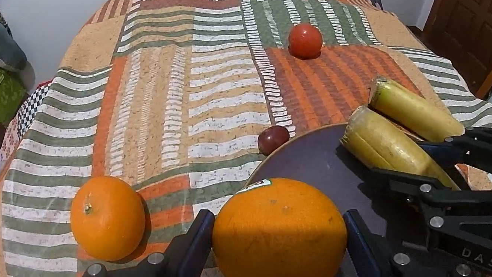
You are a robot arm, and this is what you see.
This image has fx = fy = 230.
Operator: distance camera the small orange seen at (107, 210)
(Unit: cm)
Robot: 12 cm
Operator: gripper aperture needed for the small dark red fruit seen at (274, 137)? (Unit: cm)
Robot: 2 cm
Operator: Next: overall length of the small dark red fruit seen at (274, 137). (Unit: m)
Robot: 0.03 m
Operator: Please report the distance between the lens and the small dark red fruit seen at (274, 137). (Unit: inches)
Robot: 7 in
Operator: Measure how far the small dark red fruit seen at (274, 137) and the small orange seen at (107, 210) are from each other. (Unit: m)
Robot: 0.14 m
